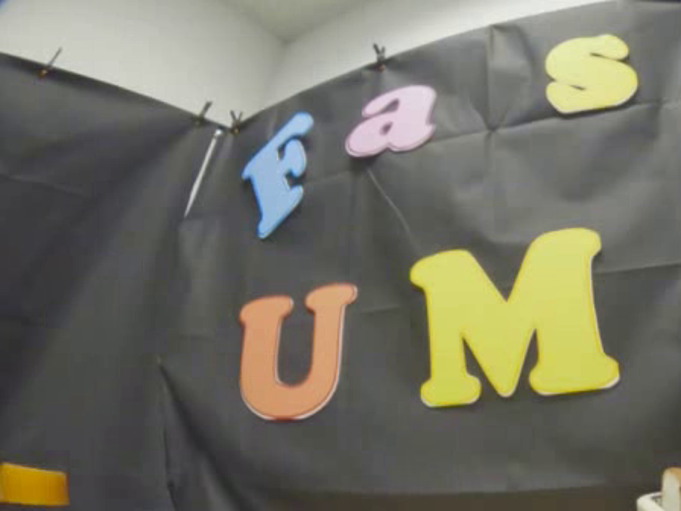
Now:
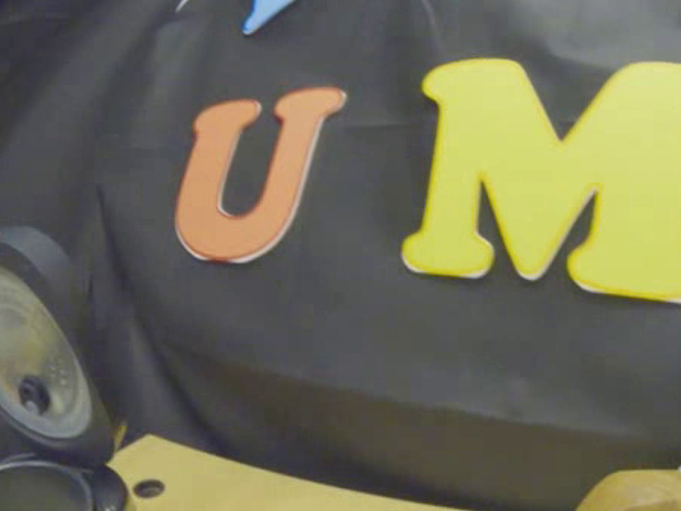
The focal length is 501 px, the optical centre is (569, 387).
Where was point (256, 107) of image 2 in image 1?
[289, 301]
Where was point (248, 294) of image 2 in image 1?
[311, 440]
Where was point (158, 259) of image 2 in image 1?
[231, 422]
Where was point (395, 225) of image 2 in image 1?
[412, 377]
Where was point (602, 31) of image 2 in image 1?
[516, 215]
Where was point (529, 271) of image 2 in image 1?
[506, 391]
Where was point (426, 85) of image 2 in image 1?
[412, 276]
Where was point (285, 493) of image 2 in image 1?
out of view
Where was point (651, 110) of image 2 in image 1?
[556, 267]
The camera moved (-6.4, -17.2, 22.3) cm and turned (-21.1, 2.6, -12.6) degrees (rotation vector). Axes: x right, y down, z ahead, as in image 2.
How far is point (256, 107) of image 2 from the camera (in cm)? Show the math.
In image 1: (289, 301)
Lens distortion: too large to triangulate
Depth by eye ~ 55.0 cm
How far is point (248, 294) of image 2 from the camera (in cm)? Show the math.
In image 1: (311, 440)
Lens distortion: too large to triangulate
Depth by eye ~ 61.3 cm
